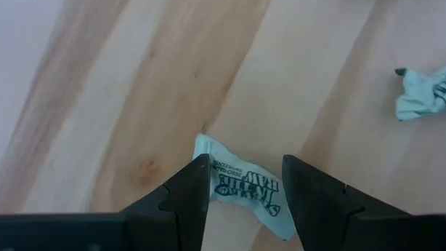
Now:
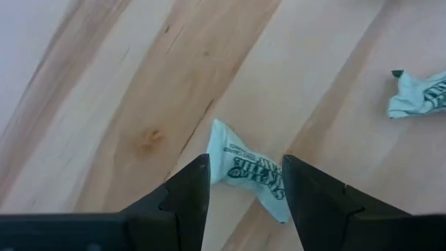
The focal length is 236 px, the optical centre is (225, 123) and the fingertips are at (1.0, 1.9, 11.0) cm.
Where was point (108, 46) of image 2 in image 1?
[92, 81]
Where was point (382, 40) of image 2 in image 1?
[379, 39]
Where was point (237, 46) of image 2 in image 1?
[227, 62]
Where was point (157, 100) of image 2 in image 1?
[149, 129]
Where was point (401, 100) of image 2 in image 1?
[409, 100]
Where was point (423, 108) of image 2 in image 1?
[435, 107]
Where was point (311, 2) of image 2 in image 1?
[299, 6]
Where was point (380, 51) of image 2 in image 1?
[378, 50]
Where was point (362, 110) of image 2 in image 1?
[368, 114]
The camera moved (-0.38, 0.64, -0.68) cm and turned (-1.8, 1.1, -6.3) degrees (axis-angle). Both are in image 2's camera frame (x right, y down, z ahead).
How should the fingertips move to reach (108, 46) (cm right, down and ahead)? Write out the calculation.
In image 1: (92, 81)
Lens distortion: small
With the camera's turn undone = (92, 81) rotated by (1.8, -1.1, 6.3) degrees = (91, 58)
Disparity in x = 91 − 108 = -17 px
Pixels from centre = 91 − 225 = -134 px
Depth = (focal length × move right − pixels from centre × move ahead) / disparity = (236 × (-0.38) − (-134) × (-0.68)) / (-17) = (-89.68 − 91.12) / (-17) = -180.8 / (-17) = 10.6 cm
Right of the camera = (x − centre x) × depth / focal length = (108 − 225) × 10.6 / 236 = -5.3 cm
Down from the camera = (y − centre y) × depth / focal length = (46 − 123) × 10.6 / 236 = -3.5 cm
From the fingertips = (right, down, depth) − fingertips = (-5.3, -3.5, 10.6) − (1.0, 1.9, 11.0) = (-6.3, -5.4, -0.4) cm
If I closed now, would that point be between the fingertips? no
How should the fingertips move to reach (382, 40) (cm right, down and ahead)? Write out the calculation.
In image 1: (379, 39)
Lens distortion: small
With the camera's turn undone = (379, 39) rotated by (1.8, -1.1, 6.3) degrees = (383, 49)
Disparity in y = 49 − 40 = 9 px, too small to triangulate
Estimated depth ≈ 11.6 cm
Right of the camera = (x − centre x) × depth / focal length = (382 − 225) × 11.6 / 236 = 7.7 cm
Down from the camera = (y − centre y) × depth / focal length = (40 − 123) × 11.6 / 236 = -4.1 cm
From the fingertips = (right, down, depth) − fingertips = (7.7, -4.1, 11.6) − (1.0, 1.9, 11.0) = (6.7, -6.0, 0.6) cm
If I closed now, would that point be between the fingertips? no
